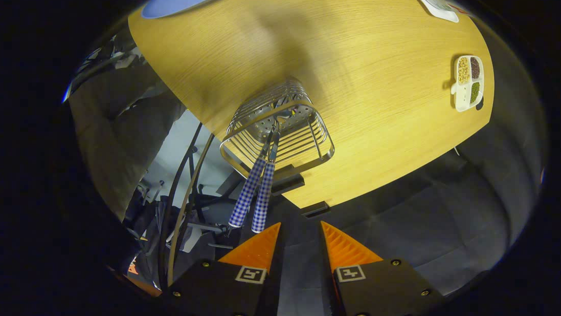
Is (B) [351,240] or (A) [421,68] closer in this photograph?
(B) [351,240]

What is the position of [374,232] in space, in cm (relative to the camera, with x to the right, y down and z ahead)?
(32.8, 31.9, 46.8)

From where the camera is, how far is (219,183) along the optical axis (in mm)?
1235

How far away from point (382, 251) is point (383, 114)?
1.746ft

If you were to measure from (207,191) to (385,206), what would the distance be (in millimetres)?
1336

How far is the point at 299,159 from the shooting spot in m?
0.280

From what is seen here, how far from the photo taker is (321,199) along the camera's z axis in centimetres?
35.9

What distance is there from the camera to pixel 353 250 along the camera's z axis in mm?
82

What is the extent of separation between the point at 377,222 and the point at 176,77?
0.717 m

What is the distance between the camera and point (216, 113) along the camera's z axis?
0.715 feet

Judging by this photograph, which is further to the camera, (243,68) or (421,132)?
(421,132)

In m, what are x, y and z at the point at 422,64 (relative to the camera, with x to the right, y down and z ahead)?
(0.204, -0.162, 0.130)

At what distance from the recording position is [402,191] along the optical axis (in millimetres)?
462

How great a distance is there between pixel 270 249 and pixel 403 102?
0.895 feet

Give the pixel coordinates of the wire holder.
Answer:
(278, 131)

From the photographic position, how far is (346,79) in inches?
6.97

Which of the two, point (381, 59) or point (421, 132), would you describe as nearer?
point (381, 59)

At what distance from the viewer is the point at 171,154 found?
109.7 centimetres
